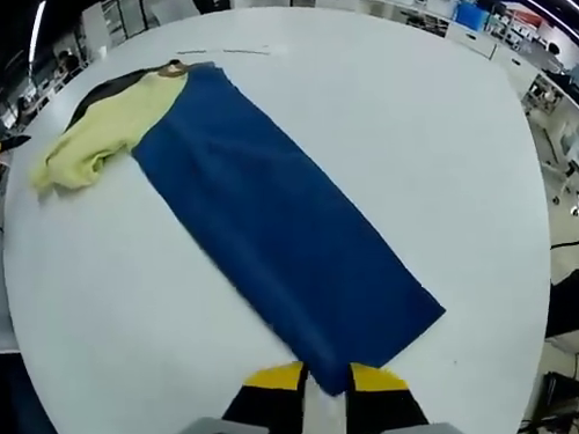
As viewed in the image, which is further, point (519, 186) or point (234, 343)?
point (519, 186)

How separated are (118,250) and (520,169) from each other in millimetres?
424

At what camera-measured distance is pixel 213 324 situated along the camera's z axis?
0.132 meters

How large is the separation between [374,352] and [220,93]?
307mm

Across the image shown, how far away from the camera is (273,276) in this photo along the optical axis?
0.471ft

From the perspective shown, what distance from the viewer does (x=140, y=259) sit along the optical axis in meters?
0.160

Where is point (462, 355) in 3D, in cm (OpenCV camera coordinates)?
(10.6, 8.4, 10.5)

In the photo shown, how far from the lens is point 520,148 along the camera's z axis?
21.6cm

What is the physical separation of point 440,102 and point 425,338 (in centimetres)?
29.7

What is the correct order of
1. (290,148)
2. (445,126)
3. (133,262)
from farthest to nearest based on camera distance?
(445,126)
(290,148)
(133,262)

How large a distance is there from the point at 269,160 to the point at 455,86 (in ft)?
1.158

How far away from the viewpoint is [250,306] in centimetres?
13.7

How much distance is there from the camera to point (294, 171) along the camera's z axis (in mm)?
185

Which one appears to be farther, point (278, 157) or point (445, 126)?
point (445, 126)

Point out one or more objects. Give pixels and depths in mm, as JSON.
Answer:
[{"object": "white bench", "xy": [426, 116], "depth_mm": 236}, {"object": "blue cloth", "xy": [277, 232], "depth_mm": 159}]

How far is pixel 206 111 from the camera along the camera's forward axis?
245mm

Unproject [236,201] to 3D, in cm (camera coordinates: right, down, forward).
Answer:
(-3.8, -1.1, 17.3)

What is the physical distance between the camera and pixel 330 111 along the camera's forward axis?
238mm
